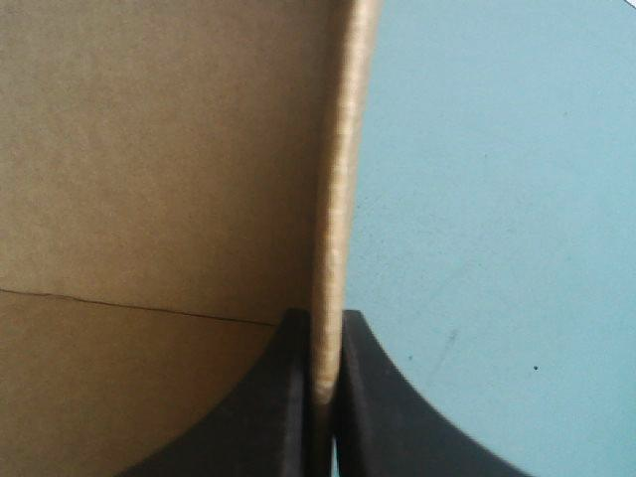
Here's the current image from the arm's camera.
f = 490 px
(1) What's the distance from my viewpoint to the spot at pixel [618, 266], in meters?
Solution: 0.410
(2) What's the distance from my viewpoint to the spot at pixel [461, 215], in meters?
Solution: 0.388
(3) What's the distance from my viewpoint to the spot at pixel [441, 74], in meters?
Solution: 0.402
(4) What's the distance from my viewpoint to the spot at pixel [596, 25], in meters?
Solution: 0.443
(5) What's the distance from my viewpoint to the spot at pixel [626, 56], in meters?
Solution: 0.446
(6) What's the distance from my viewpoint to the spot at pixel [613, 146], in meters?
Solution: 0.427
